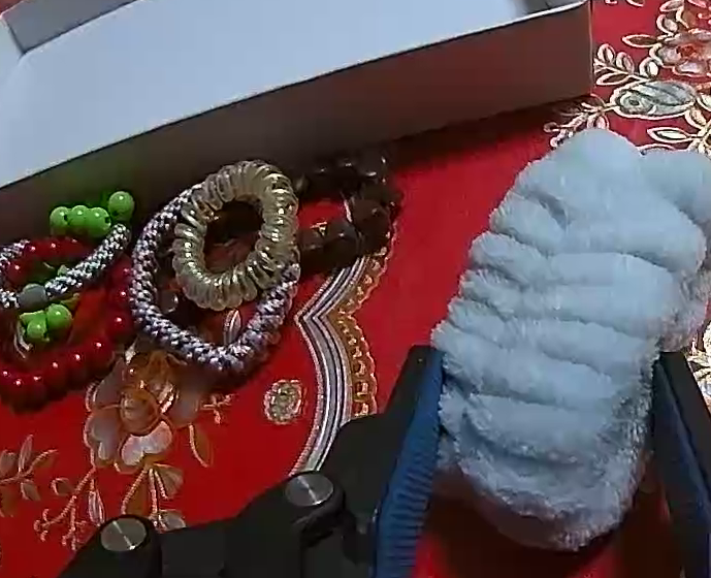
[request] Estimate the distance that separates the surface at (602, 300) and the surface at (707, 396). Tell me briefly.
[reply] 0.04 m or so.
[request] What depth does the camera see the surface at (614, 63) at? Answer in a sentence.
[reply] It's roughly 0.19 m from the lens.
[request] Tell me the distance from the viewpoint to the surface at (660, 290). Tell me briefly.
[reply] Roughly 0.10 m from the viewpoint.
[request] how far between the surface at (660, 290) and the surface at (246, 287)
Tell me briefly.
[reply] approx 0.10 m
